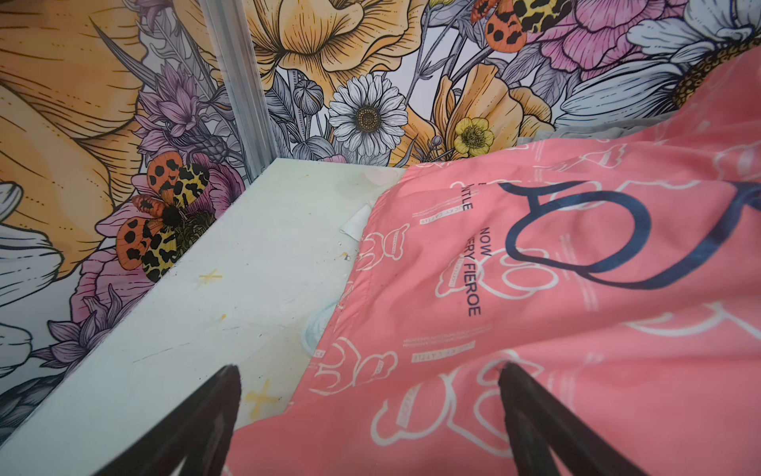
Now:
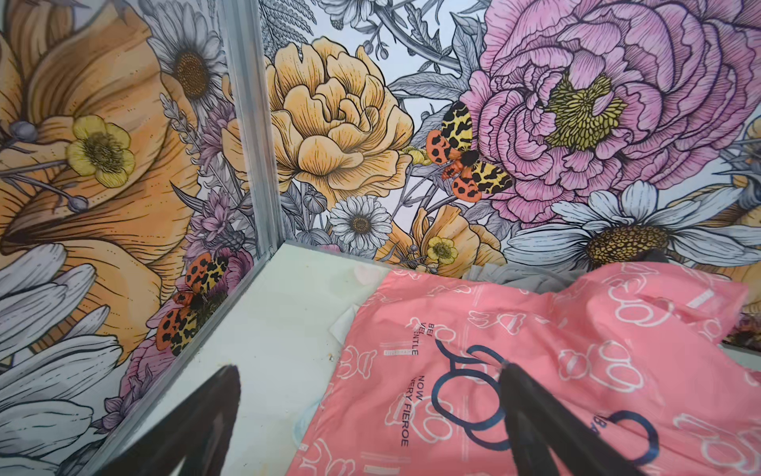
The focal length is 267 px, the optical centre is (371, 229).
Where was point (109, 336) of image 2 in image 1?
[32, 232]
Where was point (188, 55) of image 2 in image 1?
out of view
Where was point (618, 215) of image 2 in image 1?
[727, 28]
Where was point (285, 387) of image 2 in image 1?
[289, 292]
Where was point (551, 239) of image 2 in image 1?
[623, 89]
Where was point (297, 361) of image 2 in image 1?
[302, 264]
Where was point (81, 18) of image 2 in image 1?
out of view
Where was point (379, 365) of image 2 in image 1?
[415, 237]
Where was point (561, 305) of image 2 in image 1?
[685, 116]
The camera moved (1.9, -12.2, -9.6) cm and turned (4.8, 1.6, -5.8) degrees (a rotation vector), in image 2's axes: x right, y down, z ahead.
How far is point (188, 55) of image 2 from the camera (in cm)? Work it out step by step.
Match in image 1: out of view, so can't triangulate
Estimated depth ≈ 33.2 cm
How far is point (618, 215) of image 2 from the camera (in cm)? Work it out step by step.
Match in image 1: (727, 28)
Lens distortion: small, but non-square pixels can throw off triangulation
Estimated depth ≈ 41.5 cm
